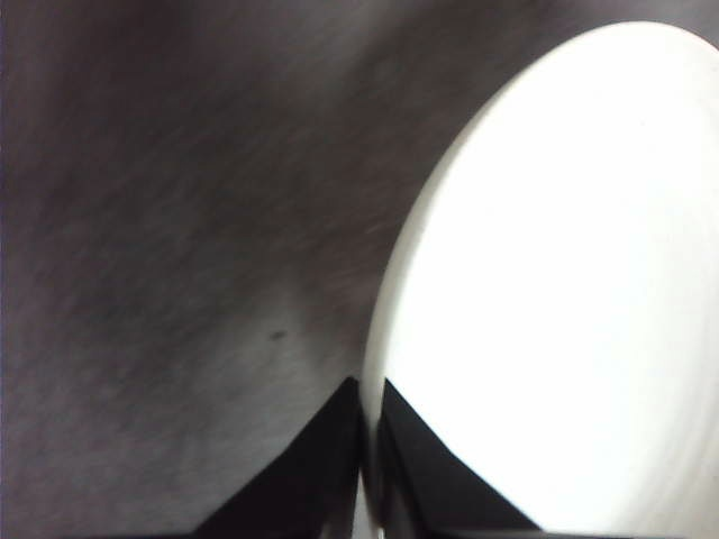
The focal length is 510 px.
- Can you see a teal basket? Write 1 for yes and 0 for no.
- 0
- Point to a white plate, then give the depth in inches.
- column 562, row 304, 7.0 in
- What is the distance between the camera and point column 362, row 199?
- about 6.8 in
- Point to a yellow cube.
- I don't see any yellow cube in this image.
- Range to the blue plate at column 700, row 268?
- This image doesn't seem to have a blue plate in it.
